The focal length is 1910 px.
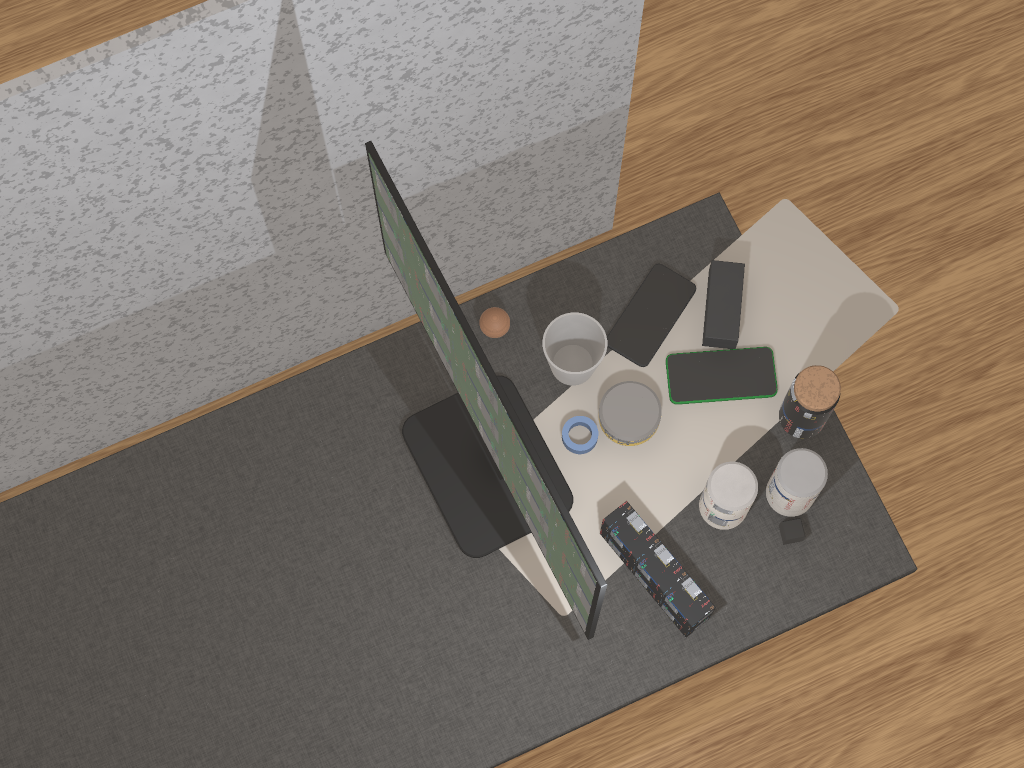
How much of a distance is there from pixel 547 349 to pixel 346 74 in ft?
1.490

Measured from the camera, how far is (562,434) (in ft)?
8.521

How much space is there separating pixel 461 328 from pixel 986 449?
5.278ft

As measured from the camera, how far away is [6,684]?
2.520 metres

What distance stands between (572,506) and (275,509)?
40.3 centimetres

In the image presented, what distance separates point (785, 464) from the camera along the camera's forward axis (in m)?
2.480

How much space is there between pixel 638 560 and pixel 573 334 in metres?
0.340

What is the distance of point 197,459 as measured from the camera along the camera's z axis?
8.556 ft

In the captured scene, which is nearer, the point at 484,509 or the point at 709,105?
the point at 484,509

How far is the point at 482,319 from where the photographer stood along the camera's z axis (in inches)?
103.52

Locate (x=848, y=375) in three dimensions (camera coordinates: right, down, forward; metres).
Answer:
(0.616, -0.016, 3.493)

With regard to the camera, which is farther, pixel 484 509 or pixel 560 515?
pixel 484 509

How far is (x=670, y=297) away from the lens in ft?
8.744

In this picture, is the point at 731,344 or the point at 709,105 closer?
the point at 731,344

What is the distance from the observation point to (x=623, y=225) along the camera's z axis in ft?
11.735

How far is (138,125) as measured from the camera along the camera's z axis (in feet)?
7.876

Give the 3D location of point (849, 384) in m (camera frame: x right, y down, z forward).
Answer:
(0.617, 0.001, 3.488)
